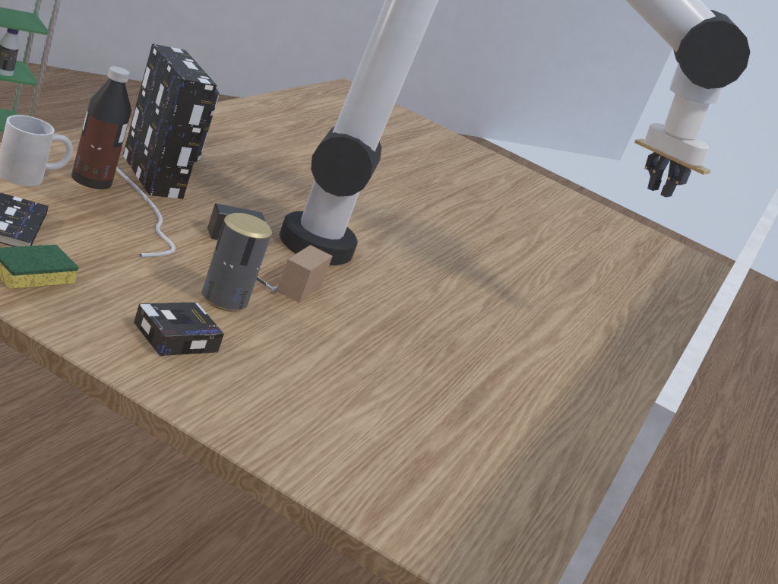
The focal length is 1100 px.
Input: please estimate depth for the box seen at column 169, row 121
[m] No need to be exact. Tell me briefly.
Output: The range from the camera to the box seen at column 169, row 121 is 1.7 m.
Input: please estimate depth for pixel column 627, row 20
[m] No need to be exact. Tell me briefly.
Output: The range from the camera to pixel column 627, row 20 is 6.1 m.
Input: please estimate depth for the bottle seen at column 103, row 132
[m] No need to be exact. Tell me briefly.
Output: The range from the camera to the bottle seen at column 103, row 132 is 1.7 m.
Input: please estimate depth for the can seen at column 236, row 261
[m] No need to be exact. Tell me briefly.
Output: The range from the camera to the can seen at column 236, row 261 is 1.5 m.
